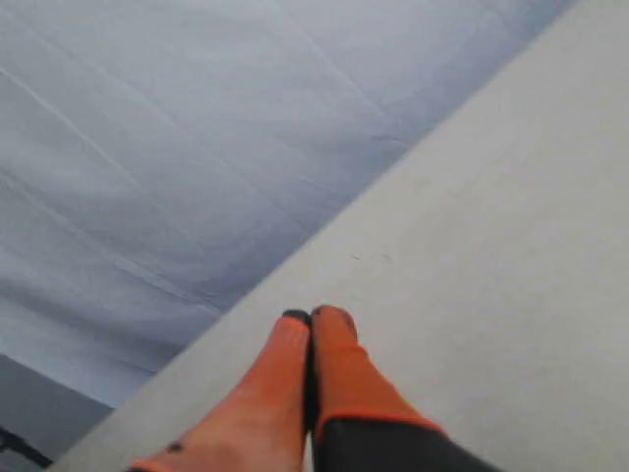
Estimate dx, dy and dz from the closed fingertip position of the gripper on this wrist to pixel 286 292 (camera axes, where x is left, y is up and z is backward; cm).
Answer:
(3.6, -7.3, -54.6)

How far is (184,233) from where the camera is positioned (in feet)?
2.663

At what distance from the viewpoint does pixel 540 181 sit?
1.427ft

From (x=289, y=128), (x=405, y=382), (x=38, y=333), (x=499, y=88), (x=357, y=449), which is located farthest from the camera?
(x=38, y=333)

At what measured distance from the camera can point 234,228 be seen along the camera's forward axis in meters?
0.812

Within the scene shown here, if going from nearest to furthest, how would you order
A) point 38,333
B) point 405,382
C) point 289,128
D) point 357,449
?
point 357,449, point 405,382, point 289,128, point 38,333

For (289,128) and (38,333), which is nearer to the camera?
(289,128)

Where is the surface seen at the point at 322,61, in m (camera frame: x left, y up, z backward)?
(-0.013, 0.214, -0.673)

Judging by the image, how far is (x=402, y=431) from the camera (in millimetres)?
68

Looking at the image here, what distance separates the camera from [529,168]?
458 mm

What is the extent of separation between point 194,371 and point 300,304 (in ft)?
0.749

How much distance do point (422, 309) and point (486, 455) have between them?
148 millimetres

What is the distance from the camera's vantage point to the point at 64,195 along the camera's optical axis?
0.762m

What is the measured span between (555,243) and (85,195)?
26.36 inches

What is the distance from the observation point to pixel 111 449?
0.759 metres

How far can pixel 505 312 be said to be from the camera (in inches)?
14.37

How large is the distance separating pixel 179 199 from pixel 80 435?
592 millimetres

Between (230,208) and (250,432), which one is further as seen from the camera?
(230,208)

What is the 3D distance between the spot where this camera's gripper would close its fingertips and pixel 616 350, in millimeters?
248

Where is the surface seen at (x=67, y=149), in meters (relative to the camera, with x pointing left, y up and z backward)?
(0.363, 0.098, -0.722)

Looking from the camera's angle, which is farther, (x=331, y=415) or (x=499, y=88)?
(x=499, y=88)

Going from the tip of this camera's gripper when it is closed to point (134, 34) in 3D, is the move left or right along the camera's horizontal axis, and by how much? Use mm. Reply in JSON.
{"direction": "left", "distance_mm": 235}

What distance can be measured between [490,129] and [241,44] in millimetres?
342

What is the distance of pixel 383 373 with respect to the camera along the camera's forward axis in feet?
1.368

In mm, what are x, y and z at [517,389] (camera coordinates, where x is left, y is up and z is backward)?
(-132, -112, -316)

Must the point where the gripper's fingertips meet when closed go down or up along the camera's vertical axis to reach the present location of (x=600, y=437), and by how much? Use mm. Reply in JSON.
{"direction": "down", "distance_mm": 87}

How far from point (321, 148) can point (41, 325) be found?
23.65 inches
